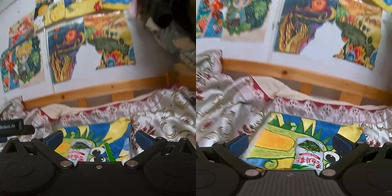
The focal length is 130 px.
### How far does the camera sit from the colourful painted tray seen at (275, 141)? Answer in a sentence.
The range from the camera to the colourful painted tray seen at (275, 141) is 15.5 inches.

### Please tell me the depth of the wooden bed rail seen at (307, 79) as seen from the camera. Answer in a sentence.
The wooden bed rail seen at (307, 79) is at a depth of 22.8 inches.

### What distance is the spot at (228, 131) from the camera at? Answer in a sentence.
The spot at (228, 131) sits 13.5 inches from the camera.

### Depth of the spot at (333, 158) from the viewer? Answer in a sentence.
The spot at (333, 158) appears at a camera distance of 13.8 inches.

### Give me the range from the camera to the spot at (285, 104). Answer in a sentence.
From where the picture was taken, the spot at (285, 104) is about 21.0 inches away.

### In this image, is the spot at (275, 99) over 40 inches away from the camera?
nope

